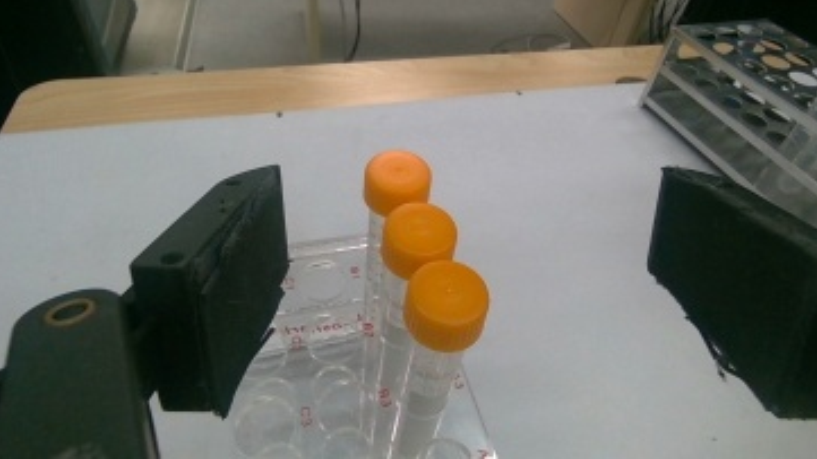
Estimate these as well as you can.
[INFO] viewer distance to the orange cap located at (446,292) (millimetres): 121
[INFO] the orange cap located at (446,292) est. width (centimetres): 2
